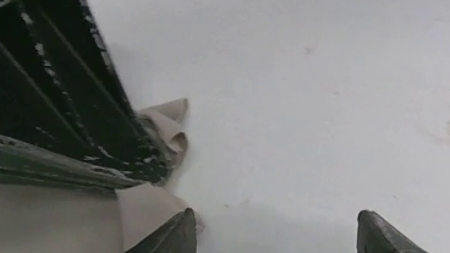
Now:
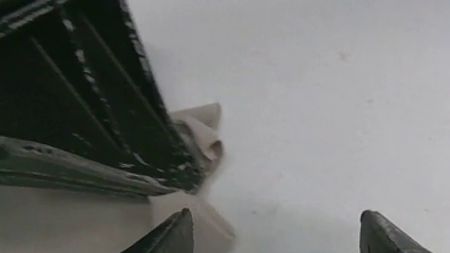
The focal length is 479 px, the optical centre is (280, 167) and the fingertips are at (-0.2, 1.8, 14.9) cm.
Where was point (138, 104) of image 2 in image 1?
[101, 98]
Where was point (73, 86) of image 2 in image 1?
[34, 80]
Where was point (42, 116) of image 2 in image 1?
[6, 112]
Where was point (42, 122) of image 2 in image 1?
[3, 116]
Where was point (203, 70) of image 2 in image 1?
[169, 67]
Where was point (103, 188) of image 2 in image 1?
[68, 182]
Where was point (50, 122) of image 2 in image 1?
[15, 118]
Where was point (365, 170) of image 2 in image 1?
[334, 161]
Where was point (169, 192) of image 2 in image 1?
[135, 185]
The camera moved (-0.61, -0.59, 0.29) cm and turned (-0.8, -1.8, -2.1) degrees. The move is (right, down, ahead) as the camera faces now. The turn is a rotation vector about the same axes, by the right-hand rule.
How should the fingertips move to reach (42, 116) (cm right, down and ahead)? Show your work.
In image 1: (6, 112)
Lens distortion: small
Without the rotation = (6, 112) rotated by (0.8, 1.8, 2.1) degrees = (27, 97)
Disparity in y = 97 - 116 = -19 px
Pixels from centre = 97 - 167 = -70 px
Depth = (focal length * move down - pixels from centre * move ahead) / disparity = (479 * (-0.59) - (-70) * 0.29) / (-19) = (-282.61 - (-20.3)) / (-19) = -262.31 / (-19) = 13.8 cm
Right of the camera = (x - centre x) * depth / focal length = (42 - 280) * 13.8 / 479 = -6.9 cm
Down from the camera = (y - centre y) * depth / focal length = (116 - 167) * 13.8 / 479 = -1.5 cm
Offset = (right, down, depth) - fingertips = (-6.9, -1.5, 13.8) - (-0.2, 1.8, 14.9) = (-6.7, -3.3, -1.1) cm
Between the fingers? no
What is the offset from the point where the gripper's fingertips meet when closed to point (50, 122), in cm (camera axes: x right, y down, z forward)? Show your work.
In image 1: (15, 118)
Lens distortion: small
Without the rotation = (15, 118) rotated by (0.8, 1.8, 2.1) degrees = (36, 103)
Disparity in y = 103 - 122 = -19 px
Pixels from centre = 103 - 167 = -64 px
Depth = (focal length * move down - pixels from centre * move ahead) / disparity = (479 * (-0.59) - (-64) * 0.29) / (-19) = (-282.61 - (-18.56)) / (-19) = -264.05 / (-19) = 13.9 cm
Right of the camera = (x - centre x) * depth / focal length = (50 - 280) * 13.9 / 479 = -6.7 cm
Down from the camera = (y - centre y) * depth / focal length = (122 - 167) * 13.9 / 479 = -1.3 cm
Offset = (right, down, depth) - fingertips = (-6.7, -1.3, 13.9) - (-0.2, 1.8, 14.9) = (-6.5, -3.1, -1.0) cm
Between the fingers? no
